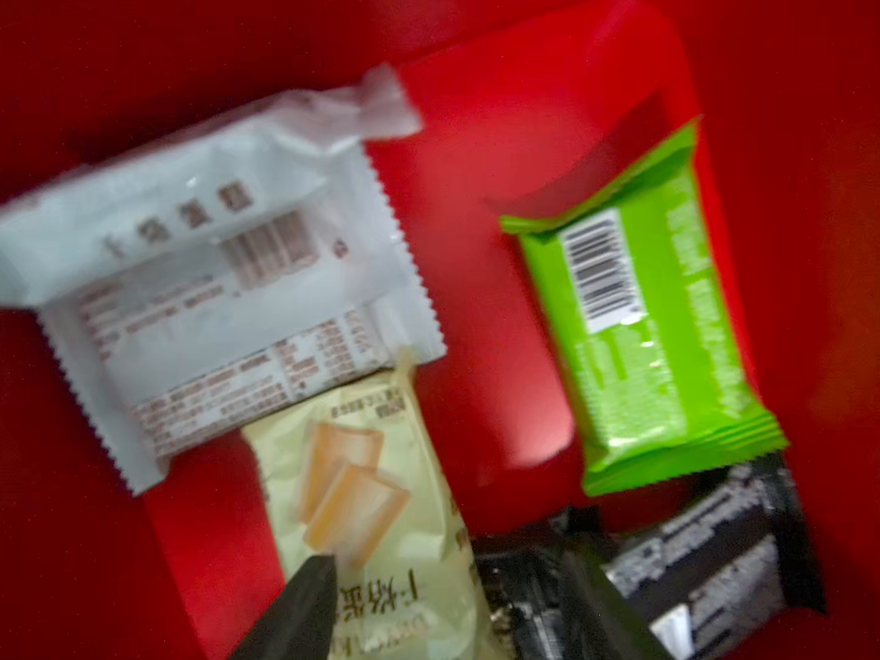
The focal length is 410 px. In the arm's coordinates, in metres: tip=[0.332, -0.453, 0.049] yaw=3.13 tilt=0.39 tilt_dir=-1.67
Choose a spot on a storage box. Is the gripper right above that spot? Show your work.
Storage box: pixel (873, 262)
Going straight down, the gripper lands at: (446, 570)
Error right in the image ≈ 0.082 m
Error up in the image ≈ 0.065 m
Image right, in the arm's axes = (cos(yaw), sin(yaw)) = (cos(3.13), sin(3.13)) = (-1.000, 0.012)
Image up, in the arm's axes = (-sin(yaw), cos(yaw)) = (-0.012, -1.000)
Move = error right × image right + error up × image up = 0.082 × (-1.000, 0.012) + 0.065 × (-0.012, -1.000) = (-0.083, -0.064) m
Target = tip + move = (0.332, -0.453) + (-0.083, -0.064) = (0.249, -0.517) m
Distance to move = √((-0.083)² + (-0.064)²) = 0.105 m
Lined up (within 0.02 m)? 0.105 ≥ 0.02, so no
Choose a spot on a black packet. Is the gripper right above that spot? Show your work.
Black packet: pixel (710, 576)
Going straight down, the gripper lands at: (446, 570)
Error right in the image ≈ 0.069 m
Error up in the image ≈ -0.008 m
Image right, in the arm's axes = (cos(yaw), sin(yaw)) = (cos(3.13), sin(3.13)) = (-1.000, 0.012)
Image up, in the arm's axes = (-sin(yaw), cos(yaw)) = (-0.012, -1.000)
Move = error right × image right + error up × image up = 0.069 × (-1.000, 0.012) + (-0.008) × (-0.012, -1.000) = (-0.069, 0.009) m
Target = tip + move = (0.332, -0.453) + (-0.069, 0.009) = (0.263, -0.444) m
Distance to move = √((-0.069)² + 0.009²) = 0.070 m
Lined up (within 0.02 m)? 0.070 ≥ 0.02, so no
